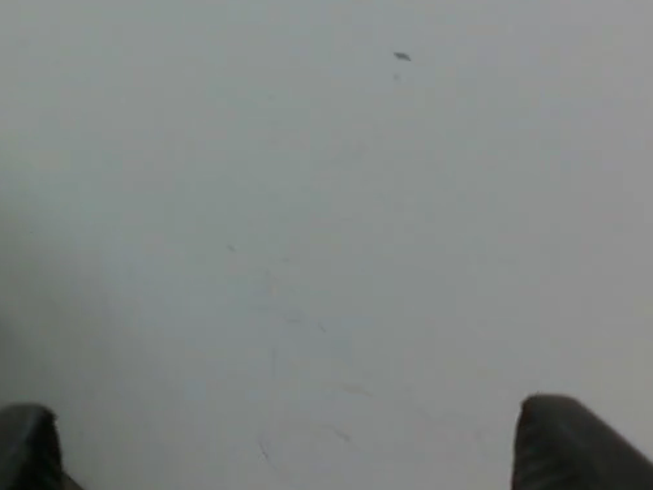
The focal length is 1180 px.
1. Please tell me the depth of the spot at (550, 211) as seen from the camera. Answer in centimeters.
Depth: 38.4 centimetres.
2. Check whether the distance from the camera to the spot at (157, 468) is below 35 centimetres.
No.
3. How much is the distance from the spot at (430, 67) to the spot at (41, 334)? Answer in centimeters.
approx 26.6 centimetres
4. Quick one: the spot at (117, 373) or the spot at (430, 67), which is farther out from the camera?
The spot at (117, 373) is the more distant one.
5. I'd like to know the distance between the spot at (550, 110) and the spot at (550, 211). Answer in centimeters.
About 3.4 centimetres.
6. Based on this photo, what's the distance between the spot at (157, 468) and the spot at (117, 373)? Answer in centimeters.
roughly 5.0 centimetres
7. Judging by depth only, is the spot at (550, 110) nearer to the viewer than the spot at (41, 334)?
Yes.
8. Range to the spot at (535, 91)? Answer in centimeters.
It's 37.1 centimetres away.
